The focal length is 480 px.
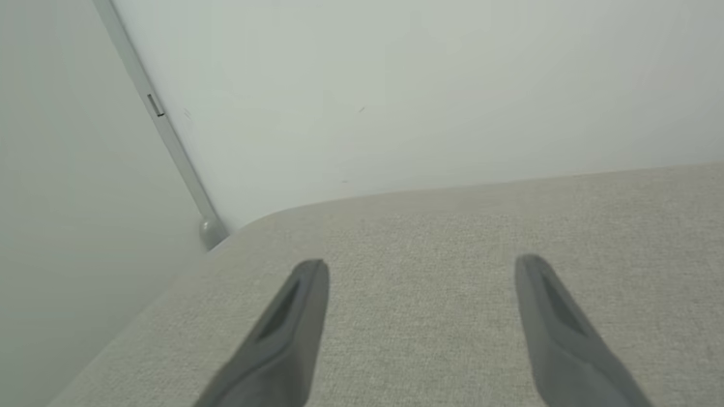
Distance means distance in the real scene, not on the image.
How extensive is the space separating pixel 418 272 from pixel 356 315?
0.058 m

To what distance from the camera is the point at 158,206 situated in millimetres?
826

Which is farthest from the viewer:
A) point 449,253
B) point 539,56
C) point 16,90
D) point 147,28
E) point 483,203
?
point 147,28

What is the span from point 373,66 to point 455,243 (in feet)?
1.235

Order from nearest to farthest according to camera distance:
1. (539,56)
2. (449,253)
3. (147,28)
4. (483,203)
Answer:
1. (449,253)
2. (483,203)
3. (539,56)
4. (147,28)

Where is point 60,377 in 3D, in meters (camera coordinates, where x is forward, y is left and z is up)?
(0.664, 0.390, -0.228)

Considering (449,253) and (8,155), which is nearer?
(449,253)

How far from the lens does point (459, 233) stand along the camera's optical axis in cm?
38.5

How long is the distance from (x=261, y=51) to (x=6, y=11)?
302 millimetres

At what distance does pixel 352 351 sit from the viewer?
29.1 cm

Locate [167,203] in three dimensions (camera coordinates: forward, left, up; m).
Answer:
(0.843, 0.314, -0.001)

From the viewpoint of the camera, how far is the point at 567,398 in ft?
0.229

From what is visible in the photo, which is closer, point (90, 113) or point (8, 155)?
point (8, 155)

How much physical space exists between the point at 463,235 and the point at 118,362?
28.3 cm

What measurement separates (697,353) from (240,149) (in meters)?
0.739

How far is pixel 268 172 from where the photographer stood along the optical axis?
832mm

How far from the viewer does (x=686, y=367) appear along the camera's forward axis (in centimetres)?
20.0

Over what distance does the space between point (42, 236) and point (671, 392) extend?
2.383 ft

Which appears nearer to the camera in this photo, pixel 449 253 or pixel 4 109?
pixel 449 253

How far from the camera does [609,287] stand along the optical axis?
0.267 m

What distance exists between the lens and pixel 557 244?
0.327 meters

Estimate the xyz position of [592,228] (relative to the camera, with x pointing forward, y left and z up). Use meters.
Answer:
(0.330, -0.172, -0.018)

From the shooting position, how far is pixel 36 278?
25.85 inches
